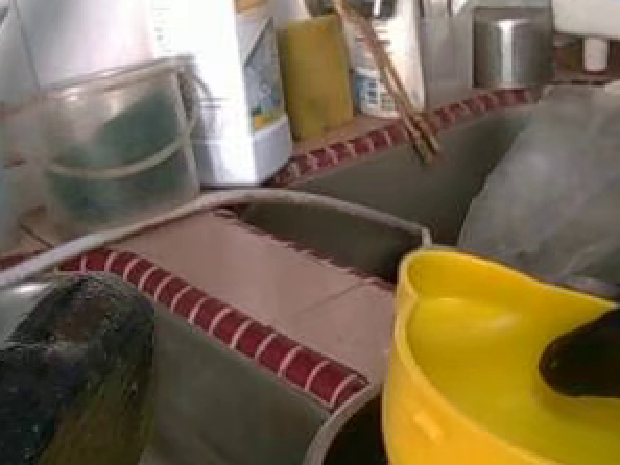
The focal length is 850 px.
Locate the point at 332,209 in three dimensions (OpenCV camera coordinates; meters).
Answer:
(0.017, -0.017, 0.638)

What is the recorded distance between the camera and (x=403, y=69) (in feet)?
2.337

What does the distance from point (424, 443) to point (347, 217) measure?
45.4cm

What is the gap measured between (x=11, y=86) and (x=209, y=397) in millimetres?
274

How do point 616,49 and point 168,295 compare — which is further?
point 616,49

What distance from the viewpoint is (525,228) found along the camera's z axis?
67.0 centimetres

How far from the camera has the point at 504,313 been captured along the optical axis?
0.946 ft

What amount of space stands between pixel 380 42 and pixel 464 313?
452mm

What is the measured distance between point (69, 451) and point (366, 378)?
0.956ft

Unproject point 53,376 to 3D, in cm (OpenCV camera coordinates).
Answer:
(-2.2, 1.3, 7.4)

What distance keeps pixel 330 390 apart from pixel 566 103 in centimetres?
44.7

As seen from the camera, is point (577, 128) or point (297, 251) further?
point (577, 128)

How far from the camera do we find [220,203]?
571 millimetres

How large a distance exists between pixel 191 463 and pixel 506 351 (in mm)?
266

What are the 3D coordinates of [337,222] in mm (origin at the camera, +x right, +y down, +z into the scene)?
(21, -8, 653)

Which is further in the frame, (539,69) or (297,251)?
(539,69)

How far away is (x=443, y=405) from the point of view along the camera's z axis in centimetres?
20.1

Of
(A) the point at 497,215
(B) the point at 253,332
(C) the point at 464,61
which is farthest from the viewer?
(C) the point at 464,61

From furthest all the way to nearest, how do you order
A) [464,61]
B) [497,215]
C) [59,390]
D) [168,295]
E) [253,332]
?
[464,61] > [497,215] > [168,295] > [253,332] > [59,390]

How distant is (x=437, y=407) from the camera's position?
0.202 metres

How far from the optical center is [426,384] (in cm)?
20.6

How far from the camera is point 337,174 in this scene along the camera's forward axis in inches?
25.94

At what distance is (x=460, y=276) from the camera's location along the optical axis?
0.287 m
